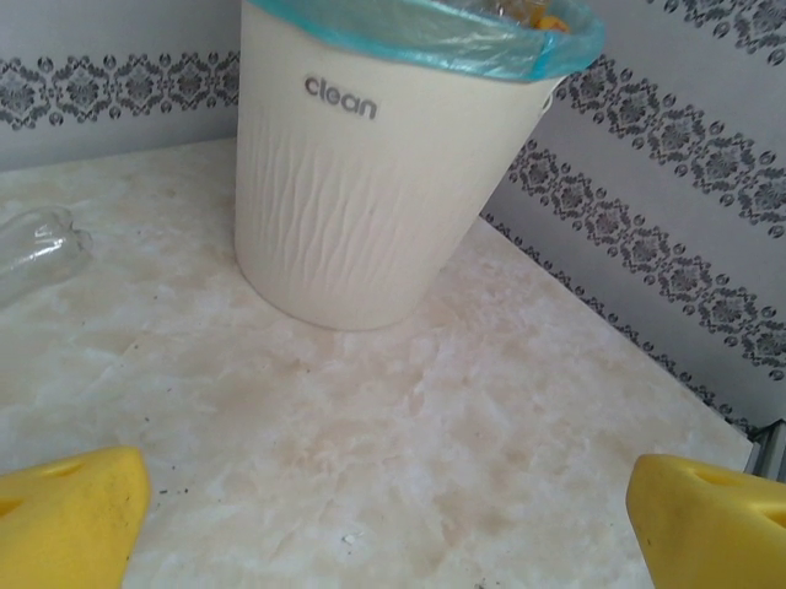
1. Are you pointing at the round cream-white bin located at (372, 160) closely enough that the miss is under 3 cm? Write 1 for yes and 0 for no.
1
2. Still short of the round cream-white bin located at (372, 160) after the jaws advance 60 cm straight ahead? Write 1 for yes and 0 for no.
0
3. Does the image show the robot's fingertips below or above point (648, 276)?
below
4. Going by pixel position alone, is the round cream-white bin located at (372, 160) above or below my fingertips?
above
